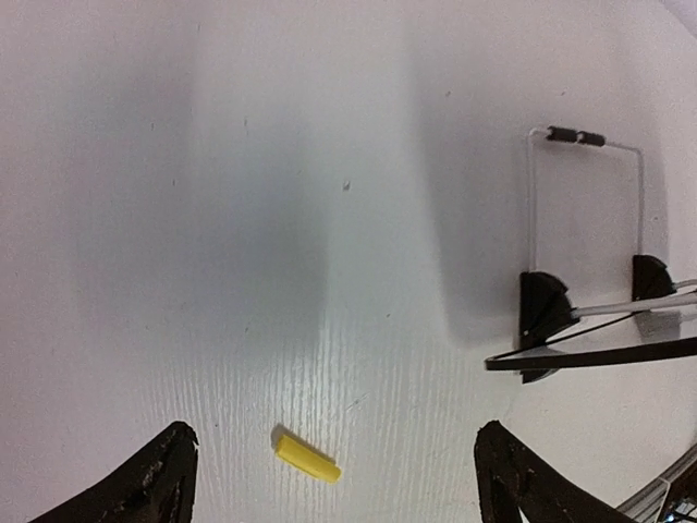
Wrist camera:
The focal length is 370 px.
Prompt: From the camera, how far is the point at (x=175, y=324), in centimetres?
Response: I'd estimate 17.2 centimetres.

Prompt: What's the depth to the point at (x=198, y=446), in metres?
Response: Roughly 0.173 metres from the viewpoint.

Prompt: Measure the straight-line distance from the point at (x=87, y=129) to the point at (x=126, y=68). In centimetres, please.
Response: Best guess: 3.9 centimetres.

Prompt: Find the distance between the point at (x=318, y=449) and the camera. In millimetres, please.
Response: Estimated at 191 millimetres.

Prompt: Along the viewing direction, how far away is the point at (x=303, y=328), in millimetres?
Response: 189 millimetres, roughly.

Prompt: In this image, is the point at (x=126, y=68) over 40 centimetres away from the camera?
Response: no

